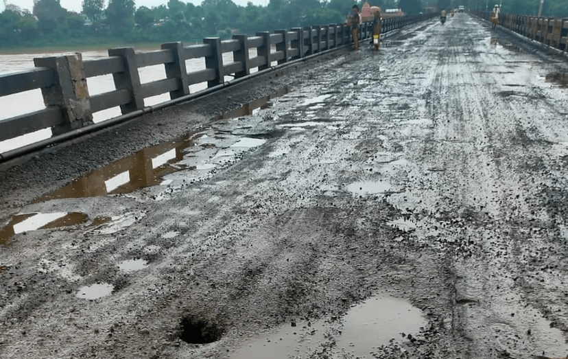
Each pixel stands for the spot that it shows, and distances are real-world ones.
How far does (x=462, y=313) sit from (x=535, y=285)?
613 millimetres

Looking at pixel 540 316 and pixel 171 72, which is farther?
pixel 171 72

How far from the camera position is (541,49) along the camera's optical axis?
65.1ft

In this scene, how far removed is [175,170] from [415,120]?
4071 millimetres

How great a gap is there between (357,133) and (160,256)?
4139mm

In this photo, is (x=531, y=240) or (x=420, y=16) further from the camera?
(x=420, y=16)

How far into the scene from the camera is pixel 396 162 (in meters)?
5.44

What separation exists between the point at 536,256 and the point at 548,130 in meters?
4.10

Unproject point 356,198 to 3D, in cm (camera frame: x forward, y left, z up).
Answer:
(443, -71, -19)

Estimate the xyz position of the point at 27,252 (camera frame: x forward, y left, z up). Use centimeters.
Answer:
(359, 203, -58)

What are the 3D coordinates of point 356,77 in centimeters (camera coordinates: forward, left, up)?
(1296, -207, 290)

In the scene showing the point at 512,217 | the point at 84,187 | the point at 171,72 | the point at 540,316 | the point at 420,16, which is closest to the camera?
the point at 540,316

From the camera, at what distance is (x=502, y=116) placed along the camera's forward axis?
746cm

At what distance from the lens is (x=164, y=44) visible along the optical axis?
29.7 ft

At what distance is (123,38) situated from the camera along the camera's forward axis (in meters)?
78.7

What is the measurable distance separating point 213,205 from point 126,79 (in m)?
4.65

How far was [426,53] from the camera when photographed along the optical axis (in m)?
19.8

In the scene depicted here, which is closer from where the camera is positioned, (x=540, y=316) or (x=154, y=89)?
(x=540, y=316)

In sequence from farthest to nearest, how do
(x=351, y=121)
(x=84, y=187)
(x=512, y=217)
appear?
(x=351, y=121) → (x=84, y=187) → (x=512, y=217)

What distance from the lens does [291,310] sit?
2756mm

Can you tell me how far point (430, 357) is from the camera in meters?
2.36

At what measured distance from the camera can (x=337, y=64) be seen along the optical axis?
1688cm

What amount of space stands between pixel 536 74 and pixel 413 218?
1068 centimetres
